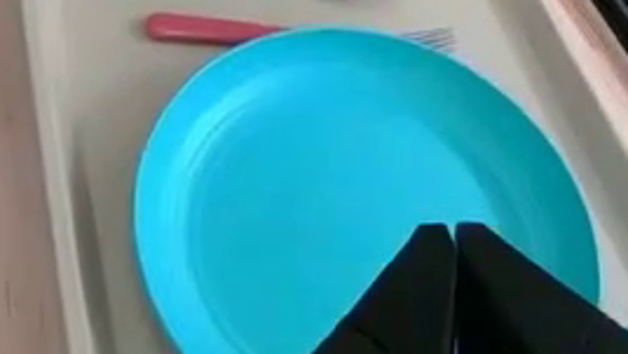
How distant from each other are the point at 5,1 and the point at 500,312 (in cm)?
44.5

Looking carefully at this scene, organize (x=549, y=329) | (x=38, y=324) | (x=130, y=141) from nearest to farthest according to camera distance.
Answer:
(x=549, y=329), (x=38, y=324), (x=130, y=141)

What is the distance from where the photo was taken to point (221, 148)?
41.4cm

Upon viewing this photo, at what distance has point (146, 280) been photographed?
0.356 meters

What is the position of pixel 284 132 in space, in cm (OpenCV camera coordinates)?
(-1.5, -2.6, 43.5)

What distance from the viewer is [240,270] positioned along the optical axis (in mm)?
388

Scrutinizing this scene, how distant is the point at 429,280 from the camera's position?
0.278 feet

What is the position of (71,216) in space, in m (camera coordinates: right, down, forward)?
(-0.117, 0.019, 0.388)

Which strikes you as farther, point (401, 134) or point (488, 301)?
point (401, 134)

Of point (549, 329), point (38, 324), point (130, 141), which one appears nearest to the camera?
point (549, 329)

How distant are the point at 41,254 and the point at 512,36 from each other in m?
0.346

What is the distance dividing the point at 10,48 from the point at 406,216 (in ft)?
0.792

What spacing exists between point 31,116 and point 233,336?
163 millimetres

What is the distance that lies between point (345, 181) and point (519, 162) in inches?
4.30

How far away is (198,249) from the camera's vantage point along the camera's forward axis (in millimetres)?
386

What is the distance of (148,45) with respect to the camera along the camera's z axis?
462 millimetres

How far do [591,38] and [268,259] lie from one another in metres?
0.325

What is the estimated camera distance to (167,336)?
0.369 meters

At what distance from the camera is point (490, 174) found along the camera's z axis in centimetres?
45.8

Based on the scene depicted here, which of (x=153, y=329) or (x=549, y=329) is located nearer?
(x=549, y=329)

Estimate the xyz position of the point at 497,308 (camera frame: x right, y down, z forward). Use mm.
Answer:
(19, 14, 78)

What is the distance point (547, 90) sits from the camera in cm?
52.2

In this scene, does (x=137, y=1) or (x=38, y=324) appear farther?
(x=137, y=1)
